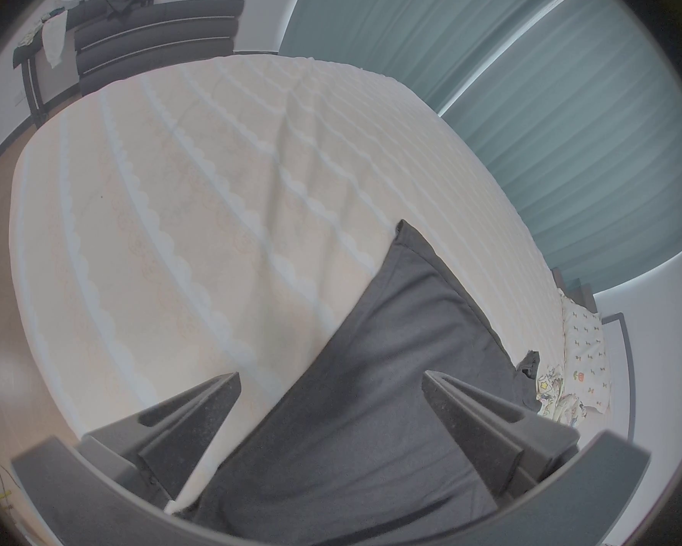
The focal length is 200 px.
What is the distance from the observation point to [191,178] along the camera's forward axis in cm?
15.9

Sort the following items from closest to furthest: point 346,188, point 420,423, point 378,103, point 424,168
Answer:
point 420,423 < point 346,188 < point 424,168 < point 378,103

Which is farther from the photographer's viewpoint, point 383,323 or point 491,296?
point 491,296

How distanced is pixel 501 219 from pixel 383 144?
1.768 ft

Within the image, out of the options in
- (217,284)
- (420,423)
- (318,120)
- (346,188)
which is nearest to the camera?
(217,284)

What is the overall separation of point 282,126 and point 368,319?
0.928 ft

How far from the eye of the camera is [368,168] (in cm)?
28.9

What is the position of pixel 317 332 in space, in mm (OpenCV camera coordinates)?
(-20, 51, 165)

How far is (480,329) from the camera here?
27.2 centimetres

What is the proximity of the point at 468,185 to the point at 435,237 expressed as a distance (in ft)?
1.255

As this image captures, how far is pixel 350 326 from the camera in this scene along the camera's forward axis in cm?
17.4

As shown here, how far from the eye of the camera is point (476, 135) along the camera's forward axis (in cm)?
97.5

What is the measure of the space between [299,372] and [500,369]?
1.144 ft

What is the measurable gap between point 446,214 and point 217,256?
1.264ft

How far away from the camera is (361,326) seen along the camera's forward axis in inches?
7.06

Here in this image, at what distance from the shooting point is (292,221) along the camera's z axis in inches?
7.64

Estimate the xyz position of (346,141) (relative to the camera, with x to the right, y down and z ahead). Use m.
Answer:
(0.011, -0.218, 0.295)

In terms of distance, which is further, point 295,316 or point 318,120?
point 318,120

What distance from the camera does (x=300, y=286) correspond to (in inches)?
6.83

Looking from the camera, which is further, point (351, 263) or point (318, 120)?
point (318, 120)

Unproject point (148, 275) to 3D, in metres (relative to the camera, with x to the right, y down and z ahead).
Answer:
(-0.151, 0.000, 0.117)

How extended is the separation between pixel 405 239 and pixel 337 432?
0.225 metres

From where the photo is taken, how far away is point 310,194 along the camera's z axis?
0.713ft
